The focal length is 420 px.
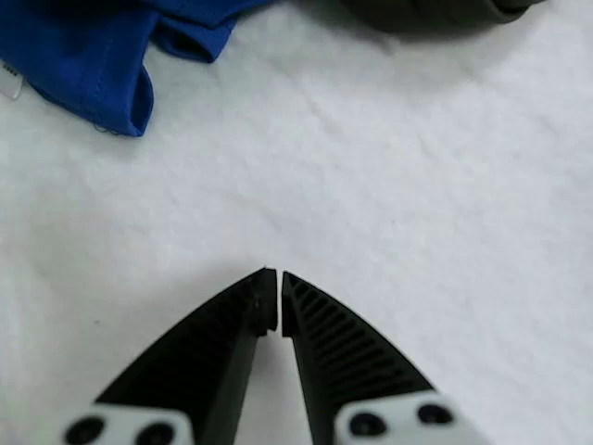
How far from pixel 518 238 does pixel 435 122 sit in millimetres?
48

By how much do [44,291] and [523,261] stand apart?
0.168 m

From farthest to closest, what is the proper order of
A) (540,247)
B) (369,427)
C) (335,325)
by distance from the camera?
(540,247), (335,325), (369,427)

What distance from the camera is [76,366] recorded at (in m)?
0.150

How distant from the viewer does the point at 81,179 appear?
0.156 meters

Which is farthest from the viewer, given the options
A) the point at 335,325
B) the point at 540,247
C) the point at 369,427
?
the point at 540,247

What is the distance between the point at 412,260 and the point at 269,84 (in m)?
0.080

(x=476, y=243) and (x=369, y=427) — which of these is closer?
(x=369, y=427)

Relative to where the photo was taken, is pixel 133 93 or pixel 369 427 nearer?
pixel 369 427

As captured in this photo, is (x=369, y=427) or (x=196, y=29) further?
(x=196, y=29)

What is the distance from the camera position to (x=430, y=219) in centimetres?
14.4

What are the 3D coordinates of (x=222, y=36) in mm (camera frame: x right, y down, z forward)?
(-24, -66, 155)

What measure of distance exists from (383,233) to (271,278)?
43 millimetres

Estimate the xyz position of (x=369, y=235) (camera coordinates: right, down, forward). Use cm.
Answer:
(2.8, 0.6, 14.5)

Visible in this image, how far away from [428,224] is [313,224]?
0.128 ft

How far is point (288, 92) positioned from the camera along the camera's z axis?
152 mm

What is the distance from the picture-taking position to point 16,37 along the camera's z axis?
0.161 m

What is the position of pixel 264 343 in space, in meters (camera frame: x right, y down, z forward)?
(-0.007, 0.042, 0.139)

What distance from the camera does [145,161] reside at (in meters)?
0.155

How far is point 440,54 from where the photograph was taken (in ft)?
0.493

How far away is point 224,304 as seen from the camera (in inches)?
4.49

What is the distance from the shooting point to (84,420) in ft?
0.242

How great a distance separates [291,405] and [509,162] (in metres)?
0.109
